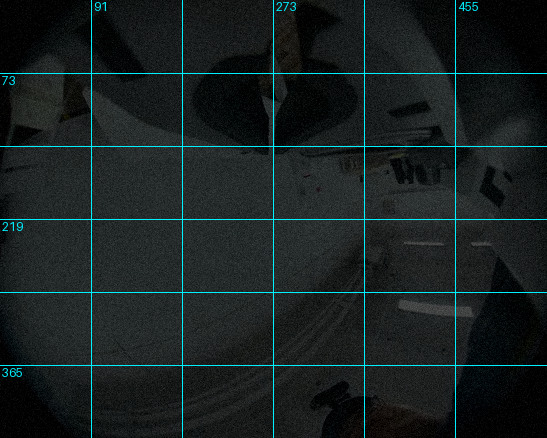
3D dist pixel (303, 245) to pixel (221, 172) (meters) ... 1.31
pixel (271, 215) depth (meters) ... 1.36
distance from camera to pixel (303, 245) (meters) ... 1.68
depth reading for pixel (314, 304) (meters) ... 1.82
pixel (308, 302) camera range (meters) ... 1.74
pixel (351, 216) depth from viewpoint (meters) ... 2.79
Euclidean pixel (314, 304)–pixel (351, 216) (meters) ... 2.11
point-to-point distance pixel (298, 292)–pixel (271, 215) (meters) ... 1.12
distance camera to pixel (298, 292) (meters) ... 1.61
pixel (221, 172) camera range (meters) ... 1.05
